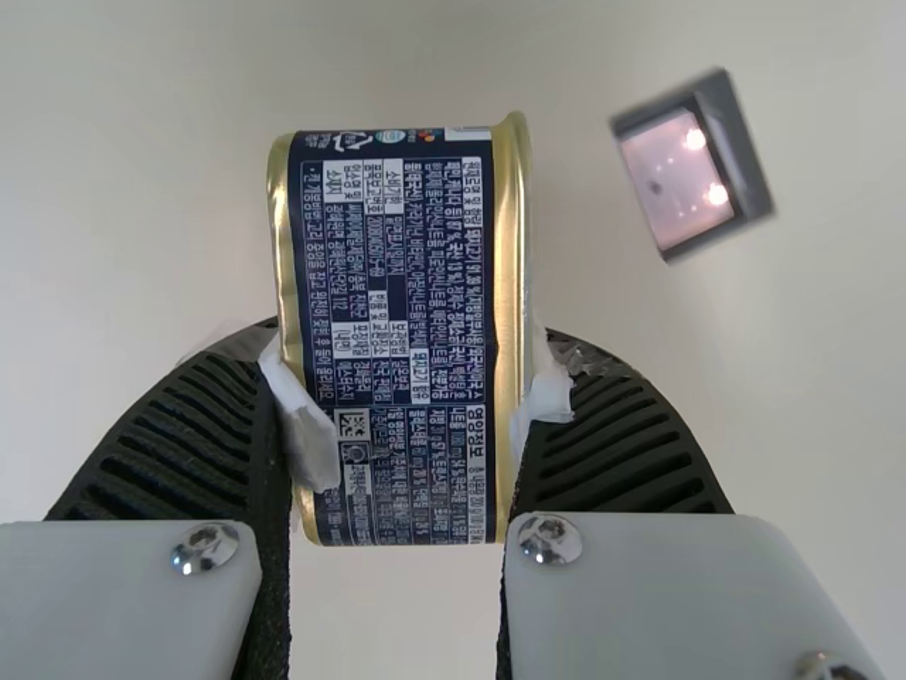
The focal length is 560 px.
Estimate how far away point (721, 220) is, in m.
0.225
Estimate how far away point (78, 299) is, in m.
0.203
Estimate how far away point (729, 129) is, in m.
0.220
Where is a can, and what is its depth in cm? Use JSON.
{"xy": [401, 237], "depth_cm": 9.9}
